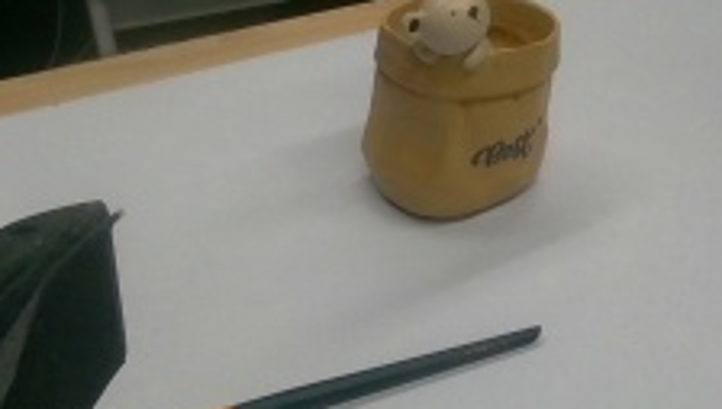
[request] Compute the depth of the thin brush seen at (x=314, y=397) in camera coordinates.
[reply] 22.7 cm
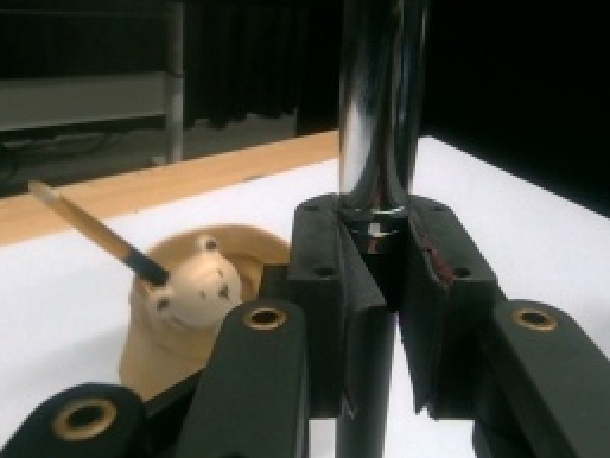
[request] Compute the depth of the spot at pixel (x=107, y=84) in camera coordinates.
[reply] 166.9 cm
